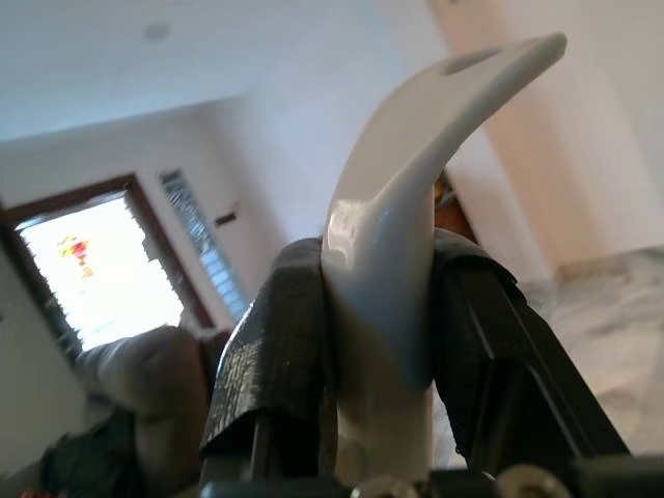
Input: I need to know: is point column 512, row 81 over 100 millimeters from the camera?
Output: No
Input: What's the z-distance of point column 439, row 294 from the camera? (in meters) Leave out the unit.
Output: 0.071
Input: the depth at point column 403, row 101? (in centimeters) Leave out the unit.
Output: 7.3
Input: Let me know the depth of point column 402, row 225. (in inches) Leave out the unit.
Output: 2.5
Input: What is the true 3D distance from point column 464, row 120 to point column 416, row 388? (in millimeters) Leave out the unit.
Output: 48
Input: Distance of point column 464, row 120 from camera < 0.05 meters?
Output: No
